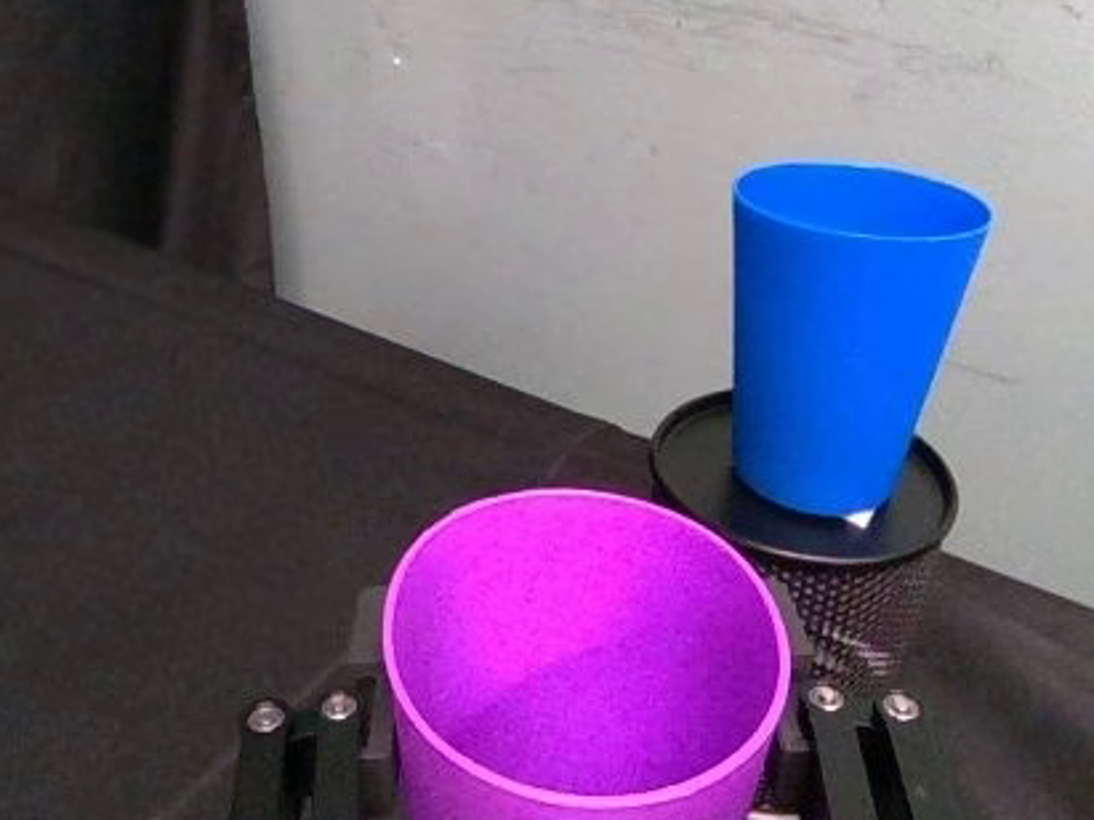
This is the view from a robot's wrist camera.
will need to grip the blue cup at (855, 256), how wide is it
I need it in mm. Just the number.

51

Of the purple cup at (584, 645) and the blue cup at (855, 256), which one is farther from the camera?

blue cup

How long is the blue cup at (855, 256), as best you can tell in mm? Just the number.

94

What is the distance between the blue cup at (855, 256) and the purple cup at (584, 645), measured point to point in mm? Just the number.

120

